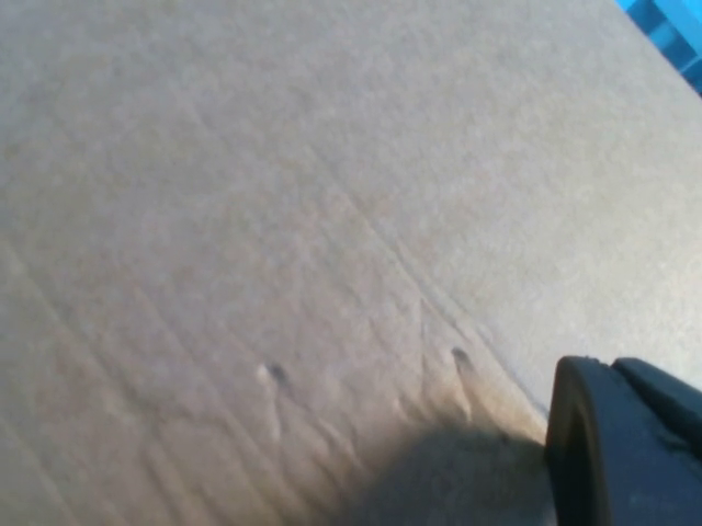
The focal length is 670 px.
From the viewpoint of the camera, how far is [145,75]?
0.111 meters

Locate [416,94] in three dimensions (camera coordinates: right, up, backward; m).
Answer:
(0.013, 0.035, -0.134)

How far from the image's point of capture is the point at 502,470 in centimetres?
11.1

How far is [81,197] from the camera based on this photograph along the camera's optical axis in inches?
3.95

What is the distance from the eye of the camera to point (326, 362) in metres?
0.106

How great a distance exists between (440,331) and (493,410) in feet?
0.051

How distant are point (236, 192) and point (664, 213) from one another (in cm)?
9.6

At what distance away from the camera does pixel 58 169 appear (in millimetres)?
100

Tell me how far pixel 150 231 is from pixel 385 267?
3.9 centimetres

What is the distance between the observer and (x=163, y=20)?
0.384 feet

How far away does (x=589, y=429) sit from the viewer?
3.55 inches

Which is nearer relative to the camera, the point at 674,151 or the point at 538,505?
the point at 538,505

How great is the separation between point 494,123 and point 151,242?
7.6 centimetres

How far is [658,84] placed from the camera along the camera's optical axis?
17.3 cm

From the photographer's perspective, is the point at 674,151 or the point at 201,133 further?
the point at 674,151

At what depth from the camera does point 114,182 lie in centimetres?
10.3

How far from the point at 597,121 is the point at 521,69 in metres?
0.021

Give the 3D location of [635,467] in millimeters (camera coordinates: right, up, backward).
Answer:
(34, -24, -81)

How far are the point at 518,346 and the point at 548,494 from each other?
0.025 meters

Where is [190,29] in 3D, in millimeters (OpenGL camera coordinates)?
(-29, 42, -119)

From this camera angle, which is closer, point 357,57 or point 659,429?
point 659,429
